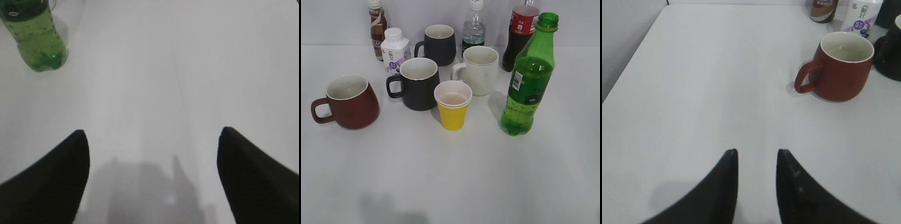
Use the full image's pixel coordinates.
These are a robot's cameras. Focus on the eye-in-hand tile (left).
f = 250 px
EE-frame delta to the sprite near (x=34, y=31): Left by 14.2 cm / up by 1.8 cm / forward by 21.3 cm
